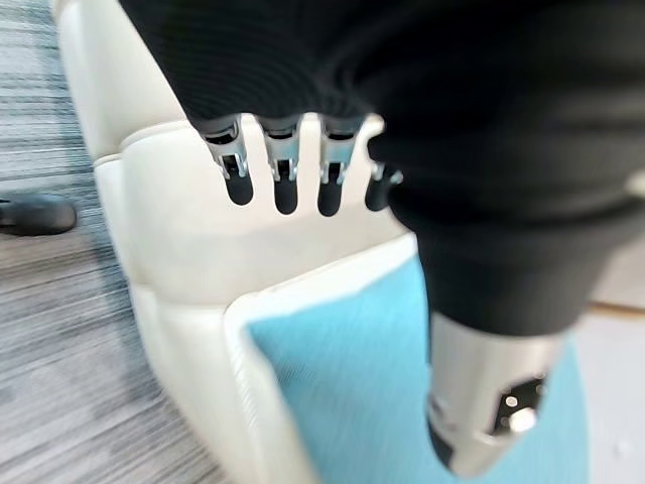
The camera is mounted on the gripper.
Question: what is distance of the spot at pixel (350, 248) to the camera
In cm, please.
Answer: I'd say 46.9 centimetres.

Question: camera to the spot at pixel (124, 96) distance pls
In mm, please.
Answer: Close to 310 millimetres.

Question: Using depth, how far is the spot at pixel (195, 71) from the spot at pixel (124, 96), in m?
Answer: 0.321 metres or so.

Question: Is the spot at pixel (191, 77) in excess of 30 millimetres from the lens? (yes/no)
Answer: yes

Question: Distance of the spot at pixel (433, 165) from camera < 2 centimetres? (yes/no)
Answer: no

